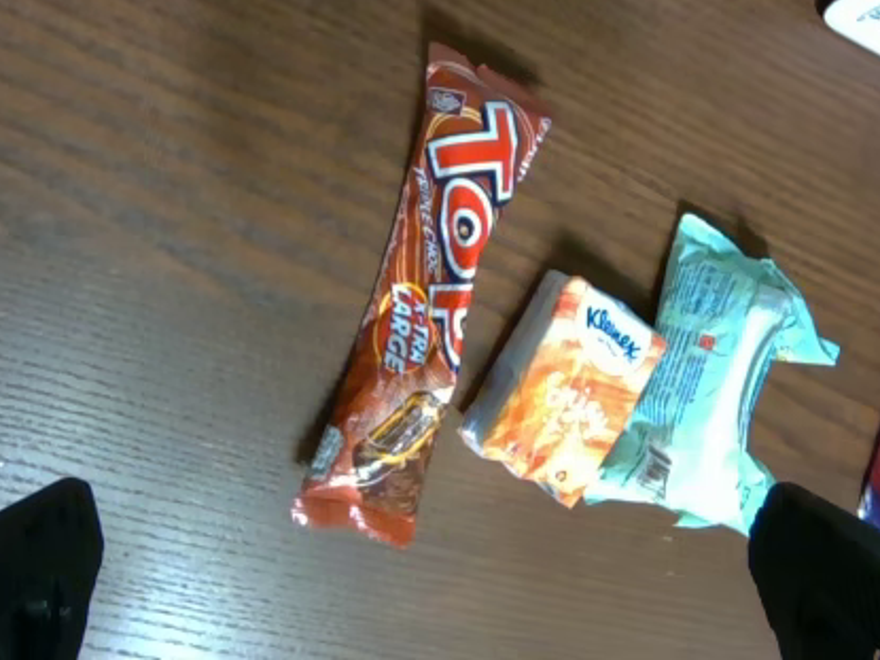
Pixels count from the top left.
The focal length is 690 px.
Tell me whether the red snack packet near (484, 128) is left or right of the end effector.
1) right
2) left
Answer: 1)
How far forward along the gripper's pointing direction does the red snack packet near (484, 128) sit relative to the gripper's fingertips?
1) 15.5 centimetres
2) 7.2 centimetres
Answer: 1)
